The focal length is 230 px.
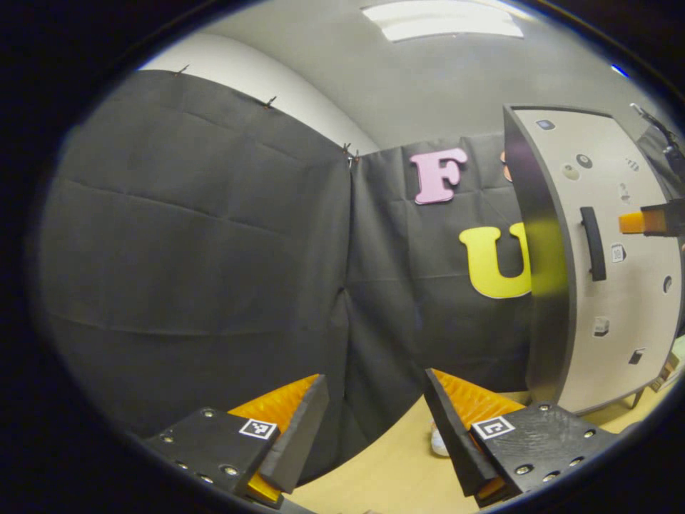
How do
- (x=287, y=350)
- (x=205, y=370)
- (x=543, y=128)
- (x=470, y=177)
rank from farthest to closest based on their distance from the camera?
(x=470, y=177)
(x=287, y=350)
(x=205, y=370)
(x=543, y=128)

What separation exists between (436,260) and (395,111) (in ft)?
7.188

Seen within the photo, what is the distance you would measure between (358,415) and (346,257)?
0.971 meters

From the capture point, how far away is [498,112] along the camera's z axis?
5.131 feet

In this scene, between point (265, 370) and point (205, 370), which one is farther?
point (265, 370)

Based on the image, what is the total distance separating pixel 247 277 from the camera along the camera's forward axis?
70.6 centimetres

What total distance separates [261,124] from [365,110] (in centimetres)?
184.2

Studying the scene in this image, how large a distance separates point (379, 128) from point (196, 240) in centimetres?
263.1

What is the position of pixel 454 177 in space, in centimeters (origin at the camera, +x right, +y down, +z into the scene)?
(52.9, -44.4, 94.2)

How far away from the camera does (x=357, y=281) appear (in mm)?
1053

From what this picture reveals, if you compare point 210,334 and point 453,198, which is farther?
point 453,198

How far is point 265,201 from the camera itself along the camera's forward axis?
0.811 meters

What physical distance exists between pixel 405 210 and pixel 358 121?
2.020 metres

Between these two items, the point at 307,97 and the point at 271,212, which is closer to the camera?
the point at 271,212

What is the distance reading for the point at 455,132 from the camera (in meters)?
2.137

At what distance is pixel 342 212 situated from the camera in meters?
1.162

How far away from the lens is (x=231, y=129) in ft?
2.273

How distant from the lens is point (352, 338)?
3.275 ft

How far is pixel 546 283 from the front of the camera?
0.379 metres

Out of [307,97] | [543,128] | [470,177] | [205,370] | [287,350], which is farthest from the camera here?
[307,97]

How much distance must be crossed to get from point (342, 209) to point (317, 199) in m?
0.170

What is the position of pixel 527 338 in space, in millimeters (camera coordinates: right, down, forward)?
(685, 357, 596)

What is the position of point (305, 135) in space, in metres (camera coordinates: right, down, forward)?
(-0.218, -0.721, 1.043)
